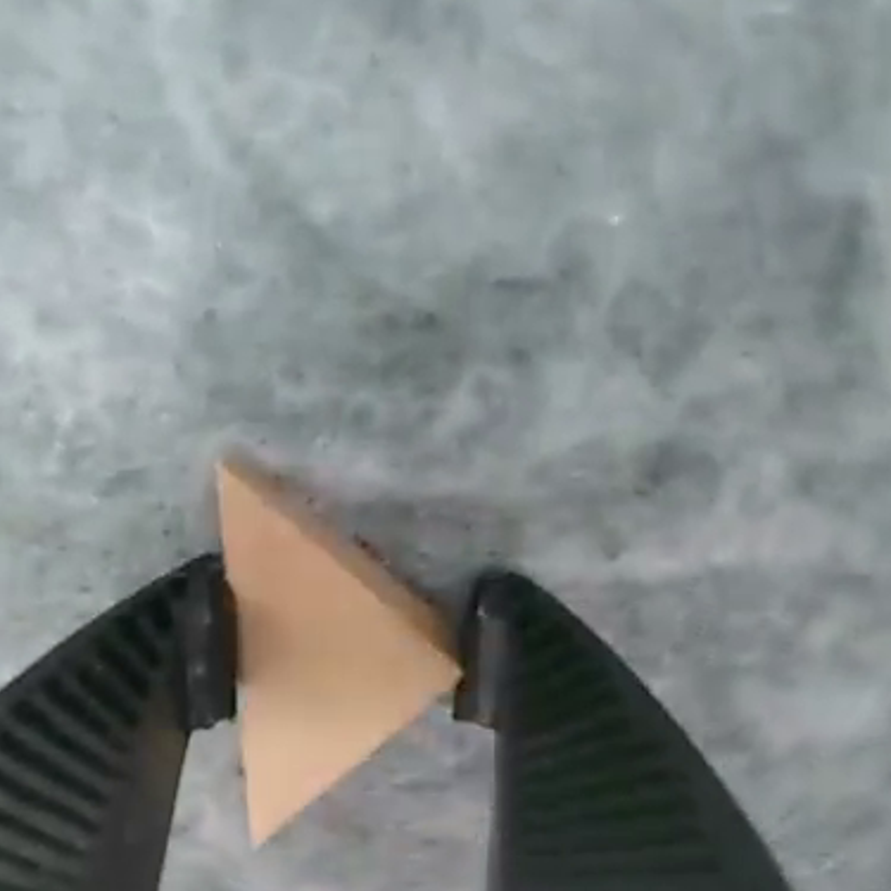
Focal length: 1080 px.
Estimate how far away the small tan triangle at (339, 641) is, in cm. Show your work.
Actual size ≈ 2.3 cm
Edges: (238, 651), (449, 631)
Size in the image = √((449 − 238)² + (651 − 631)²) = 212 px
Depth = focal length × actual size / size in the image = 1080 × 2.3 / 212 = 11.7 cm
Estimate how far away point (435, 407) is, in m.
0.114
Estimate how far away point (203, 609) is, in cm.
11.0
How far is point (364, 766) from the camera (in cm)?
13.1
